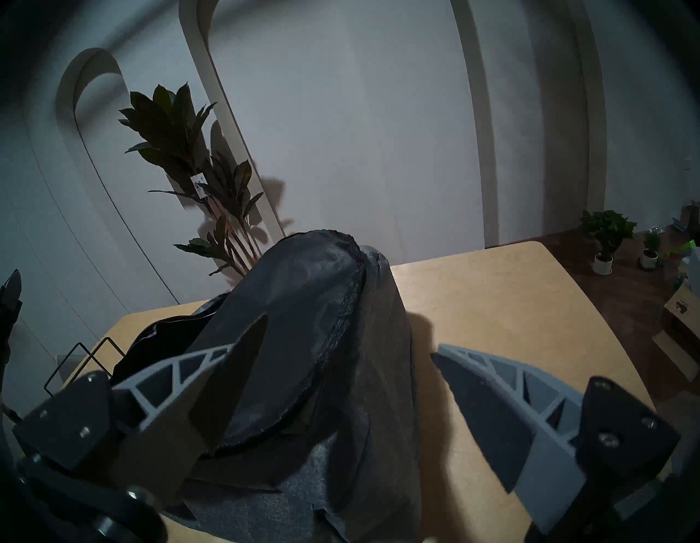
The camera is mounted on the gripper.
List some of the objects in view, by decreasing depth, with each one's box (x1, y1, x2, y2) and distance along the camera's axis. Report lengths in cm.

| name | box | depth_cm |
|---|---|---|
| tall green leafy plant | [119, 84, 262, 276] | 115.3 |
| dark gray backpack | [166, 231, 421, 543] | 14.0 |

